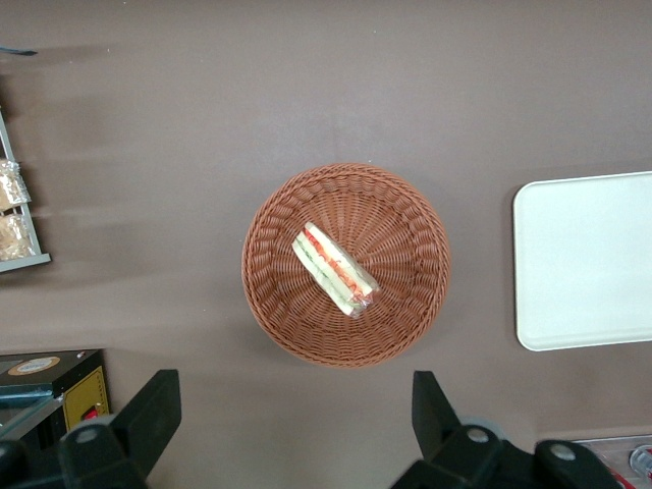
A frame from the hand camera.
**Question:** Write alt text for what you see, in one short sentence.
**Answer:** A robot gripper's view of a grey surface with a packaged sandwich in a brown woven basket and a white tray to the right.

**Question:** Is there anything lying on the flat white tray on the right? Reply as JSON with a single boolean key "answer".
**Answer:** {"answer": false}

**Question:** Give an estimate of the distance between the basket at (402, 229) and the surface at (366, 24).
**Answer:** I'd say 298 mm.

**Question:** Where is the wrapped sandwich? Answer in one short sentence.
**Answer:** The wrapped sandwich is in the round wicker basket.

